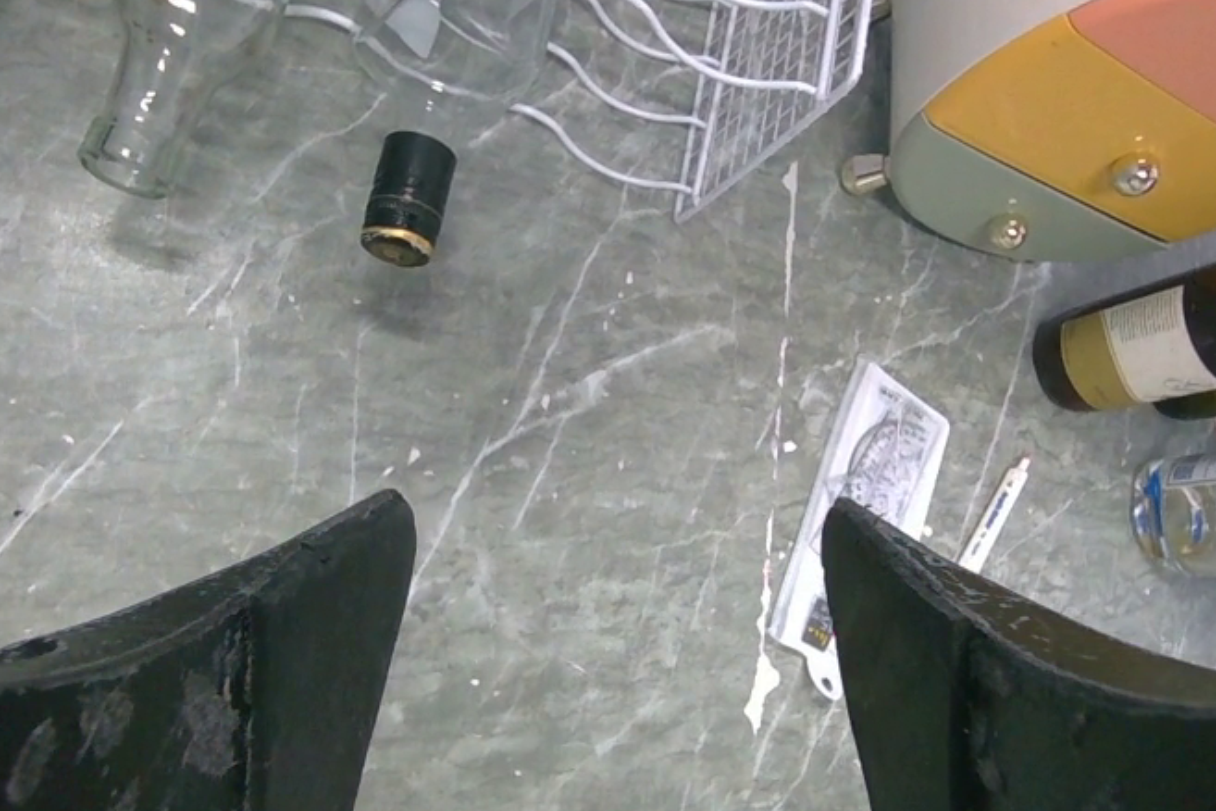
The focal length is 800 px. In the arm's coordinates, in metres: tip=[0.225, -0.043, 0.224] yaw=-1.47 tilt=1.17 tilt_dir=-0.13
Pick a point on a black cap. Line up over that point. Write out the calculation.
Black cap: pixel (404, 215)
Going straight down, the gripper lands at: (387, 553)
Error right in the picture ≈ -0.015 m (measured in the arm's xy plane; from this camera angle, the point appears right of the landing spot)
Error up in the picture ≈ 0.125 m
Picture right, in the arm's axes = (cos(yaw), sin(yaw)) = (cos(-1.47), sin(-1.47)) = (0.101, -0.995)
Picture up, in the arm's axes = (-sin(yaw), cos(yaw)) = (0.995, 0.101)
Move = error right × picture right + error up × picture up = -0.015 × (0.101, -0.995) + 0.125 × (0.995, 0.101) = (0.123, 0.028) m
Goal = tip + move = (0.225, -0.043) + (0.123, 0.028) = (0.348, -0.015) m
Distance to move = √(0.123² + 0.028²) = 0.126 m
Lined up to begin with (within 0.02 m)? 0.126 ≥ 0.02, so no
